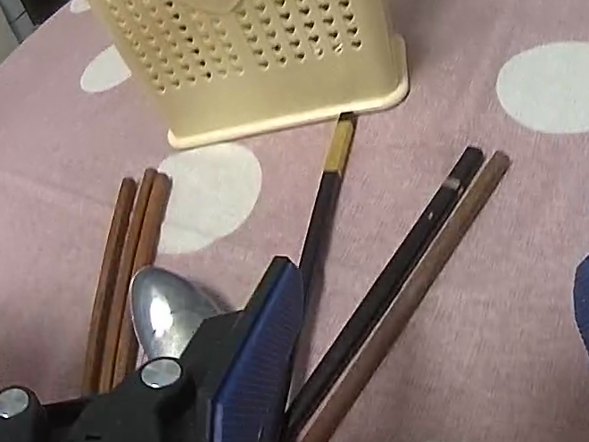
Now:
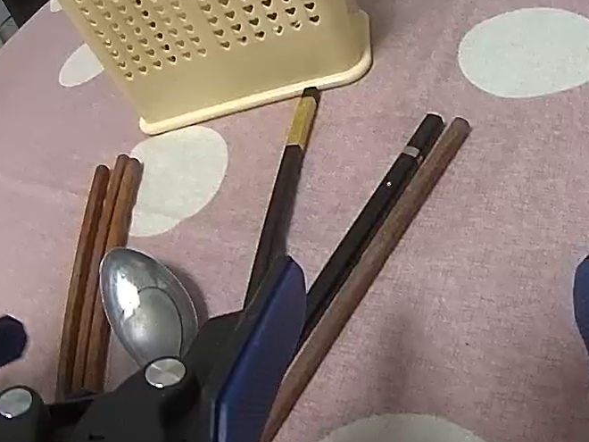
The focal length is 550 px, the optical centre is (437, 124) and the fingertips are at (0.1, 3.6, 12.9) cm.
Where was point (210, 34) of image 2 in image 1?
[249, 53]
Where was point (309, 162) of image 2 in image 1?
[347, 188]
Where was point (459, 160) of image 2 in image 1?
[499, 193]
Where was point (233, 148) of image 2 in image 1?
[267, 169]
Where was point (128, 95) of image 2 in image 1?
[156, 107]
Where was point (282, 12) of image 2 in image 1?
[324, 35]
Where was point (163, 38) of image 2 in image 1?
[200, 54]
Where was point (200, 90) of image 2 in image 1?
[233, 108]
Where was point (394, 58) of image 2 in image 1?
[431, 86]
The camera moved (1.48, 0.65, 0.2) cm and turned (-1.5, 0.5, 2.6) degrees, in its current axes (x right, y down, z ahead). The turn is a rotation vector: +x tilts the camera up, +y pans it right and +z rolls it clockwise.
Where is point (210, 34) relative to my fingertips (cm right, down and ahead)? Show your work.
Match in image 1: (249, 53)
Lens distortion: too large to triangulate
Estimated depth: about 23.2 cm
Right of the camera: about -10.3 cm
Down from the camera: about -4.1 cm
Offset = (right, down, depth) - fingertips = (-10.3, -4.1, 23.2) - (0.1, 3.6, 12.9) = (-10.4, -7.7, 10.3) cm
Between the fingers? no
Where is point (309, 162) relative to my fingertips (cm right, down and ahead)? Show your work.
Match in image 1: (347, 188)
Lens distortion: small
Without the rotation = (347, 188) rotated by (1.5, -0.5, -2.6) degrees = (345, 178)
Shift in x = 345 - 309 = 36 px
Pixels from centre = 345 - 437 = -92 px
Depth = (focal length * move right - pixels from centre * move ahead) / shift = (550 * 1.48 - (-92) * 0.2) / 36 = (814 - (-18.4)) / 36 = 832.4 / 36 = 23.1 cm
Right of the camera = (x - centre x) * depth / focal length = (309 - 437) * 23.1 / 550 = -5.4 cm
Down from the camera = (y - centre y) * depth / focal length = (162 - 124) * 23.1 / 550 = 1.6 cm
Offset = (right, down, depth) - fingertips = (-5.4, 1.6, 23.1) - (0.1, 3.6, 12.9) = (-5.5, -2.0, 10.2) cm
Between the fingers? no
